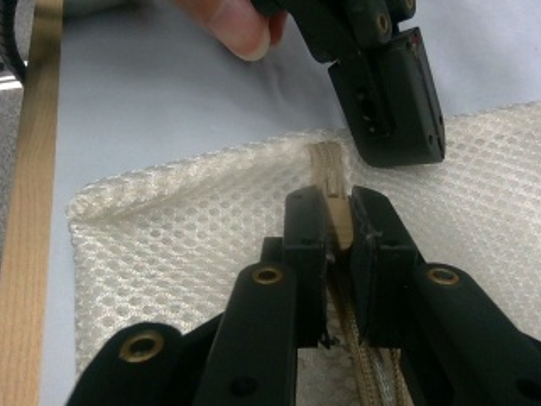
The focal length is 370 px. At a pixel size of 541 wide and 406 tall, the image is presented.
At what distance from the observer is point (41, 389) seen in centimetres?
10.6

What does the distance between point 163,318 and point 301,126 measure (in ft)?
0.27

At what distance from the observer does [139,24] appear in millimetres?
172

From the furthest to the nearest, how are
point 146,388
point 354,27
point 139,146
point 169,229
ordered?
point 139,146
point 169,229
point 354,27
point 146,388

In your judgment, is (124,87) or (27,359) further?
(124,87)

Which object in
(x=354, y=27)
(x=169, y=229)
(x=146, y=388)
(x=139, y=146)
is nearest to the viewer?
(x=146, y=388)

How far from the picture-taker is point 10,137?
0.92 m

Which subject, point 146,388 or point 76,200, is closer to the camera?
point 146,388

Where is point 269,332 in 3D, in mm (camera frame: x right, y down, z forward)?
(0, 19, 55)

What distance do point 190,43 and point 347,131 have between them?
0.09m

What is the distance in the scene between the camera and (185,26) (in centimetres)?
17.0

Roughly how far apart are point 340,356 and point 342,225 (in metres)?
0.03

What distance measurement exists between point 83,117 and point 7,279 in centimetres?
6.4

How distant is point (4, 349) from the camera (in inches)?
4.92

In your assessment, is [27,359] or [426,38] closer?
[27,359]

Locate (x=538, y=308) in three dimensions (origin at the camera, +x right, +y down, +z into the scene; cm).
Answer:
(7.9, 3.1, 10.2)

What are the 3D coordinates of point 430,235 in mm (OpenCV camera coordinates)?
(51, 11, 114)

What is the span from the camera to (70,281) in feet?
0.38

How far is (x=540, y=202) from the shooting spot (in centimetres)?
11.6

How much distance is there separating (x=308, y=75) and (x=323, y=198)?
7.5 centimetres

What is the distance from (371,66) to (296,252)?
2.14 inches

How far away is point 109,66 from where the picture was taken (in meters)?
0.16

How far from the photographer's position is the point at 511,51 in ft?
0.50
